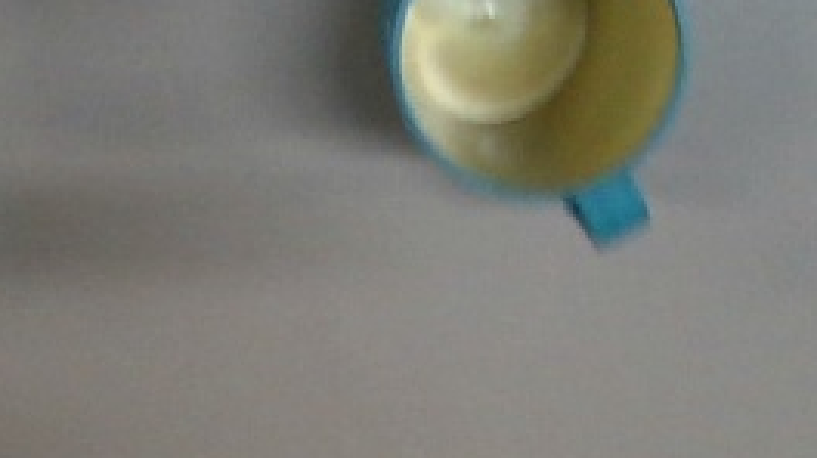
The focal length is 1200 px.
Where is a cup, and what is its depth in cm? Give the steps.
Position in the image: (530, 17)
Edge pixels: (380, 17), (676, 98)
Apparent span = √((676 - 380)² + (98 - 17)²) = 307 px
Real span ≈ 9.5 cm
Depth = focal length × real span / apparent span = 1200 × 9.5 / 307 = 37.1 cm
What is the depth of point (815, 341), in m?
0.44
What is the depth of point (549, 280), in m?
0.43
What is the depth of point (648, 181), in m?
0.42
